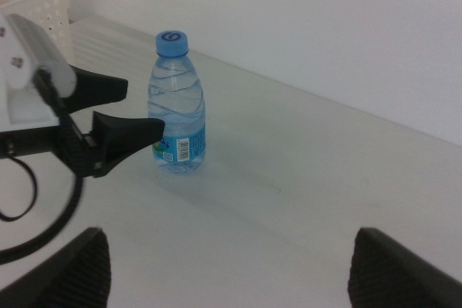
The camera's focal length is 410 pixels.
I'd like to know the width of the bottle. Tell me briefly.
5.8 cm, roughly.
depth of the bottle
Tell me briefly.
About 40.2 cm.
